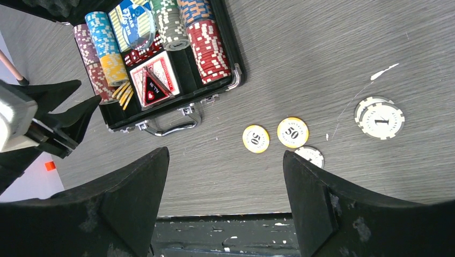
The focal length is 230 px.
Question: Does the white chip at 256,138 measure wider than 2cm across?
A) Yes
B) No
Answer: A

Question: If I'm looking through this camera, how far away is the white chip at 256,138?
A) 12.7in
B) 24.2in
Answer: A

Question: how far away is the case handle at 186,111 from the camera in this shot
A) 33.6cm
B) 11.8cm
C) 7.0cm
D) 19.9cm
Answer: A

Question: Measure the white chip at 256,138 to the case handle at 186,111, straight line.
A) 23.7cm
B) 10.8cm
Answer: B

